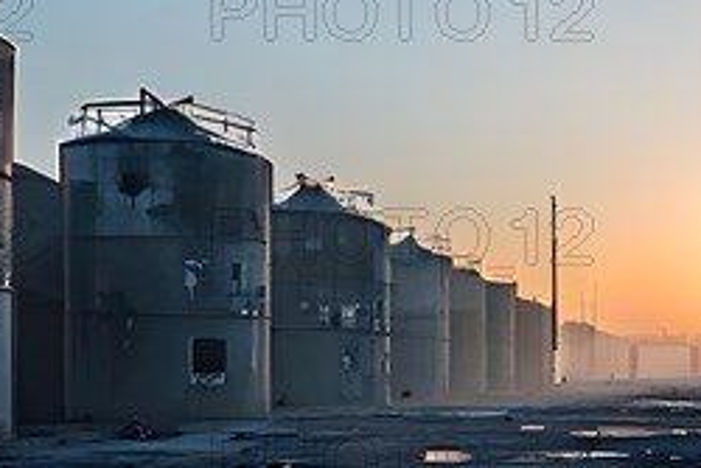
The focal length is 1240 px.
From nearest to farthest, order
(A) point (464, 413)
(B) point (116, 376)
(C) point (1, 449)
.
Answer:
(C) point (1, 449) < (B) point (116, 376) < (A) point (464, 413)

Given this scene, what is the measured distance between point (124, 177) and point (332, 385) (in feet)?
53.5

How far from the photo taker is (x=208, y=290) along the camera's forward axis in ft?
123

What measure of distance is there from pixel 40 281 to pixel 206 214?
5117 millimetres

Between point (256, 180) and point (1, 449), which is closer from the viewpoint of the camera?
point (1, 449)

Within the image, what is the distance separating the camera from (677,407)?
5433 cm

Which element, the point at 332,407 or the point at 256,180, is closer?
the point at 256,180

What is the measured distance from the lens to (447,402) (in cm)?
6860

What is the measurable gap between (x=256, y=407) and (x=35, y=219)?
28.3 feet

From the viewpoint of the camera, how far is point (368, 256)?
54.0 metres

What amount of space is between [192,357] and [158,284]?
2.35m

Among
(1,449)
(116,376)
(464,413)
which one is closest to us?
(1,449)

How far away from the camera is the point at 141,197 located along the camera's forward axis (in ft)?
122

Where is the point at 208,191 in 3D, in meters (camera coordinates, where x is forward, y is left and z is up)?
(37.64, 4.15, 1.21)

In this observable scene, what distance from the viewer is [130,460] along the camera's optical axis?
22.3 meters

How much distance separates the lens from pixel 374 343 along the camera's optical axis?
53.8 m

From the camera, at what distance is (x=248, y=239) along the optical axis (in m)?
38.7

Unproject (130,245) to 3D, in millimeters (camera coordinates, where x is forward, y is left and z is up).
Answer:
(37122, 6366, -370)

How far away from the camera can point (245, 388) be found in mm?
38190

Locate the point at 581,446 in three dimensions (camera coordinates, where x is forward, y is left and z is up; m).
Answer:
(26.53, -5.05, -4.67)

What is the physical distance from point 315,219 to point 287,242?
1.61 metres

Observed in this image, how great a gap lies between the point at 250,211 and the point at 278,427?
289 inches

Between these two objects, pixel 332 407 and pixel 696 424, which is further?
pixel 332 407
